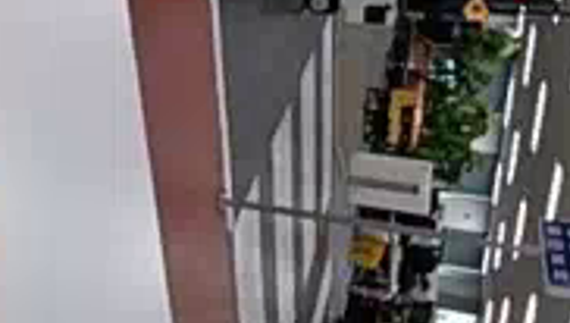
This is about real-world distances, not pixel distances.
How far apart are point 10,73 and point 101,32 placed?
11.0 cm

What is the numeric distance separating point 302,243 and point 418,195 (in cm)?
194.0

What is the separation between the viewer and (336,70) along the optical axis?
721.0 centimetres

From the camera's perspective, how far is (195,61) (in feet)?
10.006

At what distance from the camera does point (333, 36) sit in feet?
22.557

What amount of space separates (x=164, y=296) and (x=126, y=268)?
0.331 ft

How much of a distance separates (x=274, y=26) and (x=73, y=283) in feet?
13.610

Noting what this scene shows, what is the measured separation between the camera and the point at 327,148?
23.357ft

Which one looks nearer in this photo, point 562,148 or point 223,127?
point 223,127

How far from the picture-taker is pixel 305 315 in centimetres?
693.9

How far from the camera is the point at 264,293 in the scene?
5042mm

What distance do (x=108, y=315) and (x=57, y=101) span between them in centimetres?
20.2

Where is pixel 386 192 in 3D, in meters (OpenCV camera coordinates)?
(1.077, 0.322, 7.860)

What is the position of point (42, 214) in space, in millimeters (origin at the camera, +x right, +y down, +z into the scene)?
(-157, 35, 426)

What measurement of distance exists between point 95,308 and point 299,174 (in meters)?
5.375

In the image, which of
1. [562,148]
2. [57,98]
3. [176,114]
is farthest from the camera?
[562,148]

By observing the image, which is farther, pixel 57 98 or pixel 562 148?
pixel 562 148

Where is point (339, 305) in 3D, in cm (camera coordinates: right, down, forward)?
(66.1, 186.1, 940.9)

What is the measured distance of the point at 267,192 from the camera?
4.876 meters

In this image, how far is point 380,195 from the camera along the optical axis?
25.873 feet

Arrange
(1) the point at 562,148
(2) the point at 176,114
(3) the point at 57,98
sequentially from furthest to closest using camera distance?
(1) the point at 562,148
(2) the point at 176,114
(3) the point at 57,98

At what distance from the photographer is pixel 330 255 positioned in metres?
8.201
